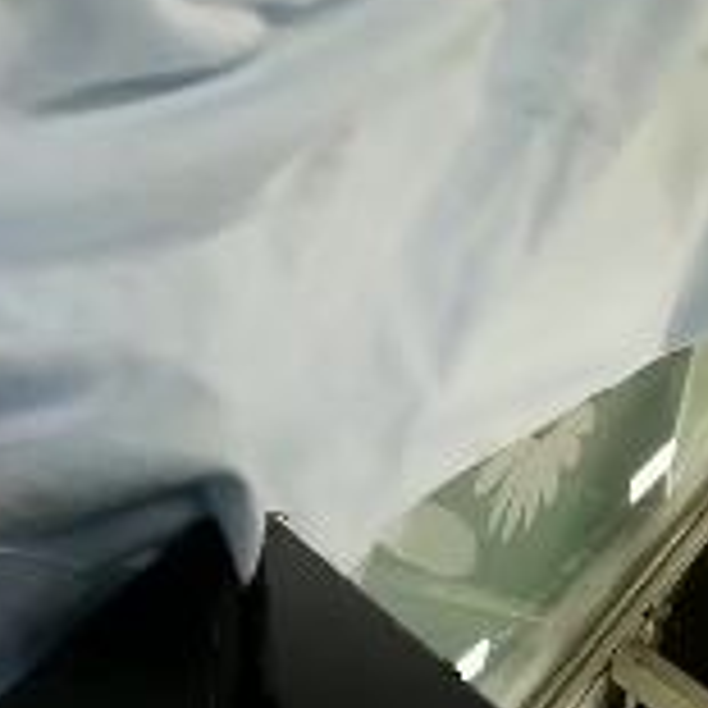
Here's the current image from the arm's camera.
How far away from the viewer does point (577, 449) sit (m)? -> About 0.482 metres.
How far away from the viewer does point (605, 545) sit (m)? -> About 0.562 metres.
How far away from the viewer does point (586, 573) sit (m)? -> About 0.551 metres.
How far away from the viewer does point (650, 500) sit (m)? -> About 0.609 metres.
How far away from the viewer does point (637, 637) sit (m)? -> About 0.633 metres.
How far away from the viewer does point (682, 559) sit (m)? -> About 0.676 metres.
